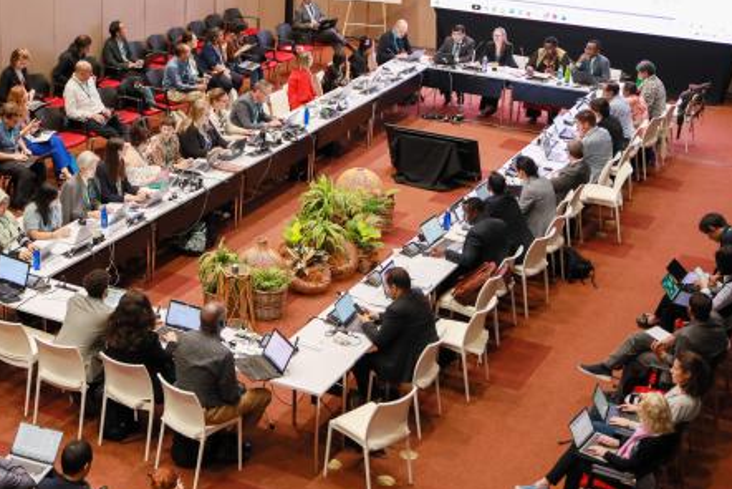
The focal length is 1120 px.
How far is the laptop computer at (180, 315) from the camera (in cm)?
808.6
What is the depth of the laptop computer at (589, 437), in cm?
701.6
